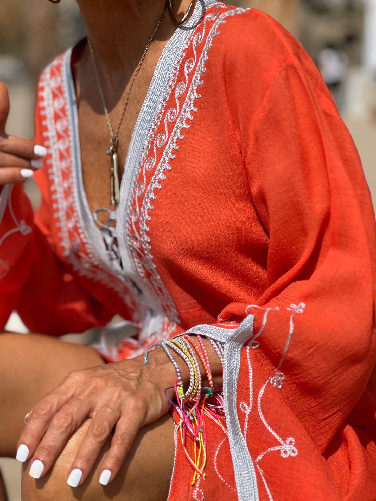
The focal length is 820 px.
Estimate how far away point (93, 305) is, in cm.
101.8
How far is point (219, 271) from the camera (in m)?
0.780
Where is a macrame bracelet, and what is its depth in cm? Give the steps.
Location: (197, 365)
Opposite edges: (182, 336), (200, 397)
Apparent size = √((200 − 182)² + (397 − 336)²) = 64 px
Physical size ≈ 5.7 cm
Depth = focal length × physical size / apparent size = 820 × 5.7 / 64 = 73.0 cm
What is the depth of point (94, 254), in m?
0.920
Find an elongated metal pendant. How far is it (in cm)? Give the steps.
Location: (114, 175)
Opposite edges: (113, 144), (115, 205)
Apparent size = √((115 − 113)² + (205 − 144)²) = 61 px
Physical size ≈ 6.5 cm
Depth = focal length × physical size / apparent size = 820 × 6.5 / 61 = 87.4 cm
